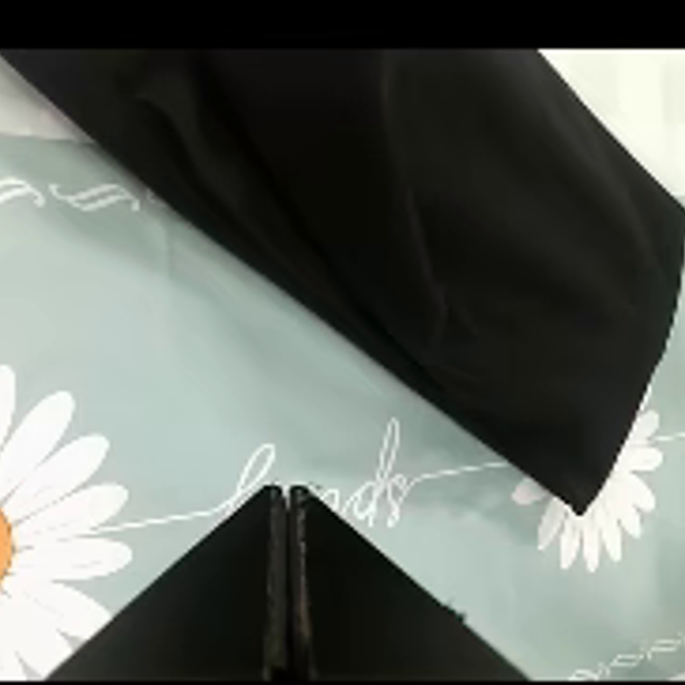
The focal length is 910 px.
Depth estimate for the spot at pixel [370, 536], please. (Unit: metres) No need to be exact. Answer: Somewhere near 0.38 metres.
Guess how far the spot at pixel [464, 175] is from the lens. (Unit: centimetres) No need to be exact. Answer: The depth is 41 centimetres.
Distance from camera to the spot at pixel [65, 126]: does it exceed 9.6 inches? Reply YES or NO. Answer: YES.
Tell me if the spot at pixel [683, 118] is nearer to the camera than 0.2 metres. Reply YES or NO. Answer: NO.
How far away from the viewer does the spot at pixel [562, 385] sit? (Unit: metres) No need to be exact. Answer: The depth is 0.45 metres.
